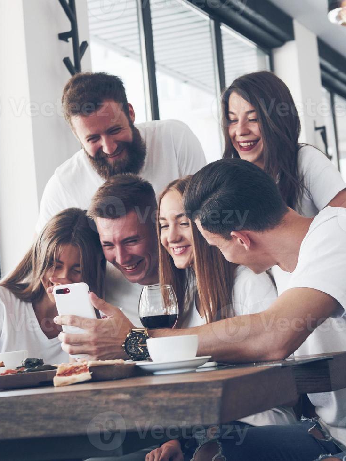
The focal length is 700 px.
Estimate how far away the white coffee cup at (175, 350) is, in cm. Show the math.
Edges: (147, 350), (198, 346)
True size ≈ 9.0 cm
Size in pixels = √((198 − 147)² + (350 − 346)²) = 51 px
Depth = focal length × true size ÷ size in pixels = 700 × 9.0 ÷ 51 = 123.5 cm
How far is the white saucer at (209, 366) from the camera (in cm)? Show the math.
Edges: (197, 368), (218, 366)
True size ≈ 4.0 cm
Size in pixels = √((218 − 197)² + (368 − 366)²) = 21 px
Depth = focal length × true size ÷ size in pixels = 700 × 4.0 ÷ 21 = 133.3 cm
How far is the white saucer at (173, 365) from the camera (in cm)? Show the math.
Edges: (136, 365), (210, 359)
True size ≈ 12.8 cm
Size in pixels = √((210 − 136)² + (365 − 359)²) = 74 px
Depth = focal length × true size ÷ size in pixels = 700 × 12.8 ÷ 74 = 121.1 cm
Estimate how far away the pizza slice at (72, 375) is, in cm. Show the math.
Edges: (53, 378), (91, 373)
True size ≈ 6.5 cm
Size in pixels = √((91 − 53)² + (378 − 373)²) = 38 px
Depth = focal length × true size ÷ size in pixels = 700 × 6.5 ÷ 38 = 119.7 cm
